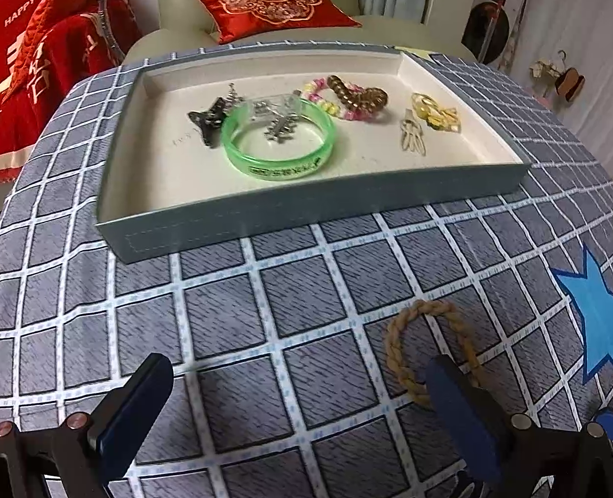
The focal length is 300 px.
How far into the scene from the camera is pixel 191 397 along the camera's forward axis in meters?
0.112

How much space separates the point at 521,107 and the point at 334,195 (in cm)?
42.2

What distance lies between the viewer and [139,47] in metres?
0.520

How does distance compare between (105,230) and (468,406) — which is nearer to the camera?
(468,406)

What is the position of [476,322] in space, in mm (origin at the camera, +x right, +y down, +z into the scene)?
(92, 38, 142)

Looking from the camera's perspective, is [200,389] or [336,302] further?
[336,302]

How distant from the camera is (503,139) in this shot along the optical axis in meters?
0.205

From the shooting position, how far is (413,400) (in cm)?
11.7

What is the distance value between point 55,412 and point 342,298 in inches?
6.32

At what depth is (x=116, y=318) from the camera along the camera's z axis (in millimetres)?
128

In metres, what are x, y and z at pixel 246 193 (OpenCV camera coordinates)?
(-0.026, -0.025, 0.133)

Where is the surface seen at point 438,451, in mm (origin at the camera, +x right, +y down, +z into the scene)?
(60, 89, 104)

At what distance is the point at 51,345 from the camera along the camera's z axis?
0.115 m

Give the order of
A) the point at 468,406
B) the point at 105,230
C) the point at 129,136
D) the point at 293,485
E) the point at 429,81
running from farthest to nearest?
1. the point at 429,81
2. the point at 129,136
3. the point at 105,230
4. the point at 293,485
5. the point at 468,406

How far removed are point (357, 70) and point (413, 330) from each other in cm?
29.1

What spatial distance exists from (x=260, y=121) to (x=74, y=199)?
150mm

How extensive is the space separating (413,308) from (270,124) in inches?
6.49

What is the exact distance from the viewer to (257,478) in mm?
95

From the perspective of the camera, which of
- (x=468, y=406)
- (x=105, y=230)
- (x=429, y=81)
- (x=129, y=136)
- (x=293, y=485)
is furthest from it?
(x=429, y=81)

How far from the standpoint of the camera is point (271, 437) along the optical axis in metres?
0.106

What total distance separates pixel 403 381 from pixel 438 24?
1.405 m

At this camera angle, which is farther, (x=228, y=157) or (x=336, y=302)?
(x=228, y=157)

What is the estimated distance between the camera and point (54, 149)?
20.0 centimetres
